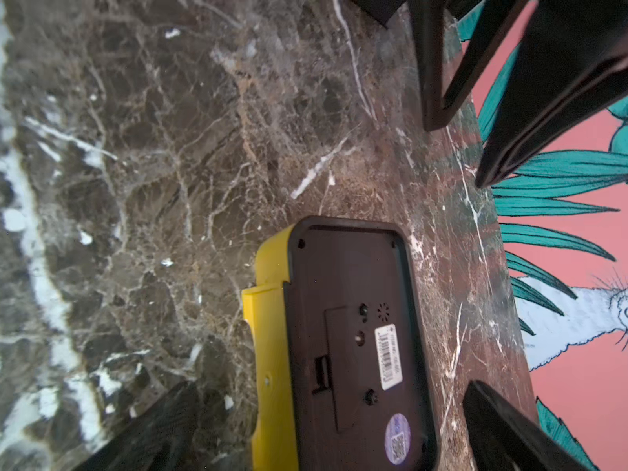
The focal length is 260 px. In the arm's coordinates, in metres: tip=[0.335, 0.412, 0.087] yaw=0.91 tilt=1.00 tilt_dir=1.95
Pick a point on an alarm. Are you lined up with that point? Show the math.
Alarm: pixel (348, 325)
Where the gripper would land if it went straight down: (291, 384)
Gap right in the image: about 0.033 m
Gap up in the image: about 0.024 m
Image right, in the arm's axes = (cos(yaw), sin(yaw)) = (cos(0.91), sin(0.91)) = (0.614, 0.790)
Image up, in the arm's axes = (-sin(yaw), cos(yaw)) = (-0.790, 0.614)
Move = gap right * image right + gap up * image up = 0.033 * (0.614, 0.790) + 0.024 * (-0.790, 0.614) = (0.001, 0.041) m
Goal = tip + move = (0.335, 0.412) + (0.001, 0.041) = (0.336, 0.453) m
Length of the move = sqrt(0.001^2 + 0.041^2) = 0.041 m
Lined up (within 0.02 m)? 0.041 >= 0.02, so no
